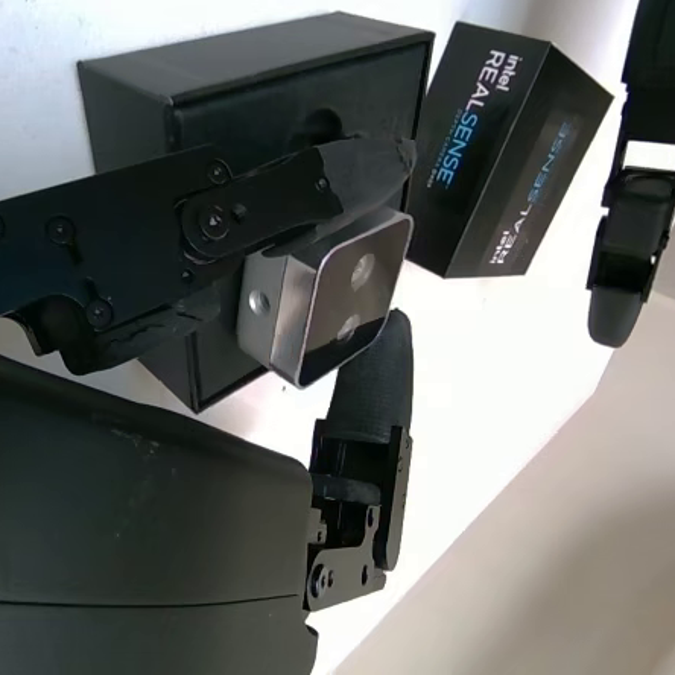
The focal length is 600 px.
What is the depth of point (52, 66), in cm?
13.6
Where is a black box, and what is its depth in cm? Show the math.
Position in the image: (511, 111)
Edges: (430, 270), (544, 42)
Span in pixels = √((544 - 430)² + (270 - 42)²) = 255 px
Real span ≈ 9.0 cm
Depth = focal length · real span / span in pixels = 600 · 9.0 / 255 = 21.2 cm
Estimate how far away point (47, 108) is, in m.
0.139
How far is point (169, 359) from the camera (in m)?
0.157
